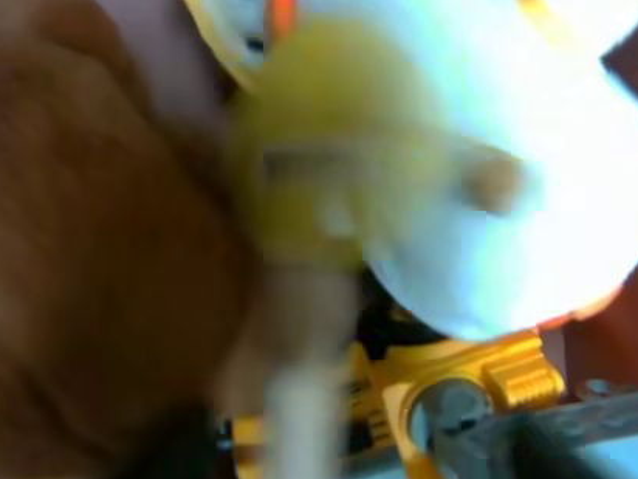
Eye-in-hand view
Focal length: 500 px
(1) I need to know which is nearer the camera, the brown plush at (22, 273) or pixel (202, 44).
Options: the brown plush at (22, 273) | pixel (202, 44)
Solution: the brown plush at (22, 273)
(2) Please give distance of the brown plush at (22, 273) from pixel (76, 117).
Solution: 3 centimeters.
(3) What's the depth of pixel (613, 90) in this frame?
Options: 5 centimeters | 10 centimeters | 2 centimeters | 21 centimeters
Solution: 10 centimeters
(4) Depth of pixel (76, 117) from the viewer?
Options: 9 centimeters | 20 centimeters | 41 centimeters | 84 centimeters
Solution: 9 centimeters
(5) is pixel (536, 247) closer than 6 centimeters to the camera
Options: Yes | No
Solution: No
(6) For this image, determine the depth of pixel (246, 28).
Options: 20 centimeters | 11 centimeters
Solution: 11 centimeters
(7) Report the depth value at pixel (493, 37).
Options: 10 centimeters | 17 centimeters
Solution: 10 centimeters
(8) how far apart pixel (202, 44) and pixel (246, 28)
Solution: 5 centimeters.
